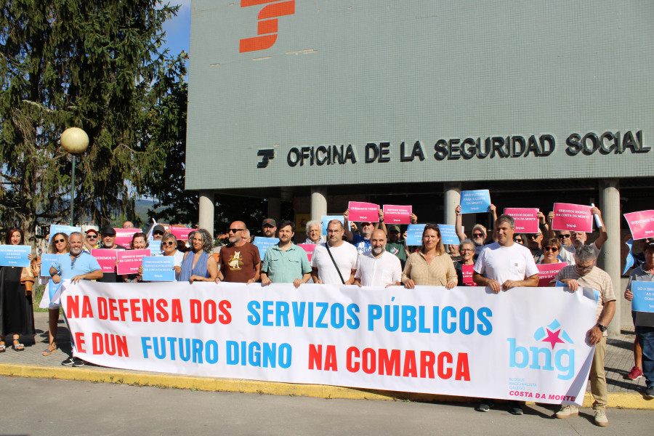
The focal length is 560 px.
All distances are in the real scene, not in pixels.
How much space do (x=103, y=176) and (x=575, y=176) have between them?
16.6 meters

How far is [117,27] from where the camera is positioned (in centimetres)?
2131

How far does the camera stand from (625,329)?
12.2 meters

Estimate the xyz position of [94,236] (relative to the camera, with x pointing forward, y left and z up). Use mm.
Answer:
(9469, 3947, -314)

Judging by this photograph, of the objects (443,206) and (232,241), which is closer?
(232,241)

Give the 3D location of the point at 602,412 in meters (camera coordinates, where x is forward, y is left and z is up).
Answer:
(5.50, -2.71, -1.91)

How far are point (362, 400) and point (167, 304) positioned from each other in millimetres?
2757

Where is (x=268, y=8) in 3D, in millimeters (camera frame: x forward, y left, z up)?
(16578, 1736, 6221)

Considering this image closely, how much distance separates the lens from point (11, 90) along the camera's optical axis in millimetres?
20016

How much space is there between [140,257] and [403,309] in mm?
4432

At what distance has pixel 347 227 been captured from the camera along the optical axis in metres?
9.03

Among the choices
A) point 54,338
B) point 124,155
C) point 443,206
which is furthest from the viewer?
point 124,155

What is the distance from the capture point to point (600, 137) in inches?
496

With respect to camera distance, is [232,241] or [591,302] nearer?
[591,302]

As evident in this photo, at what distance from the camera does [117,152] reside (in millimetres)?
21359

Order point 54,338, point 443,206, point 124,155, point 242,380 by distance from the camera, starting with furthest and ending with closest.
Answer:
1. point 124,155
2. point 443,206
3. point 54,338
4. point 242,380

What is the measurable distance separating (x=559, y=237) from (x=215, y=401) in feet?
17.3

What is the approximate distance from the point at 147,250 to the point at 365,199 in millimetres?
9917

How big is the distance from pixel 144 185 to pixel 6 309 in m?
14.4

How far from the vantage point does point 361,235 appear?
9094 mm

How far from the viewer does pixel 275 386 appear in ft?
21.3

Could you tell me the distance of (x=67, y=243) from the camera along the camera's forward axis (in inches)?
341

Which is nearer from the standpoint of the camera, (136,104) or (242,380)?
(242,380)
